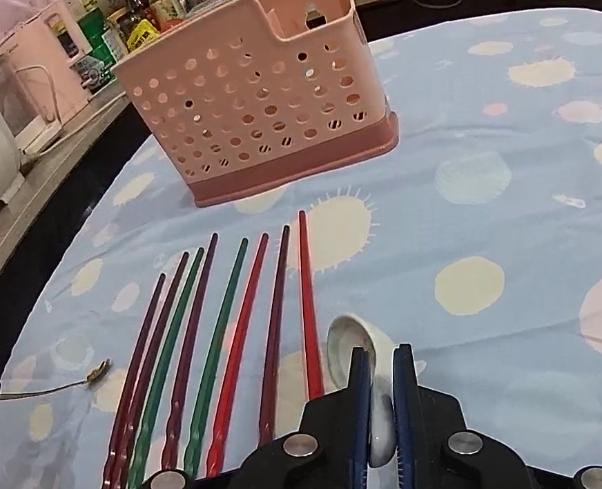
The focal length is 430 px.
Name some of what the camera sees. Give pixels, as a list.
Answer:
- white ceramic soup spoon (381, 378)

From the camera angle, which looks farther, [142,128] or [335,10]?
[142,128]

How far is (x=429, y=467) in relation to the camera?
0.209 feet

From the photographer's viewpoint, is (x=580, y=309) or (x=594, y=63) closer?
(x=580, y=309)

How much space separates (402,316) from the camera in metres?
0.20

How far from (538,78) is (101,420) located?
42.2 centimetres

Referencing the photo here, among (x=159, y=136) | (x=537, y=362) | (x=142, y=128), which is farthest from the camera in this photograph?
(x=142, y=128)

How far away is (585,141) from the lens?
226 mm

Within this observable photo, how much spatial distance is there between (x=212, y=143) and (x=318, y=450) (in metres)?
0.29

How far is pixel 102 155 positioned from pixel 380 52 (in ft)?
1.82

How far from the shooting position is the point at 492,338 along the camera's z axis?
171 mm

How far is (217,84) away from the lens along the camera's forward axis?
287 millimetres

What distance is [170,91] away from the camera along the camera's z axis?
11.69 inches

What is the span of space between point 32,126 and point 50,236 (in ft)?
0.68

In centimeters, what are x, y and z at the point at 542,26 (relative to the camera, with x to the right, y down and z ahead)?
(26.2, -25.5, 38.4)

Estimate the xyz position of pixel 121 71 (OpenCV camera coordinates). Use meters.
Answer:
(-0.143, -0.131, 0.290)

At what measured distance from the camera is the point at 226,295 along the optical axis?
26.8cm

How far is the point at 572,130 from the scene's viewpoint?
9.37 inches
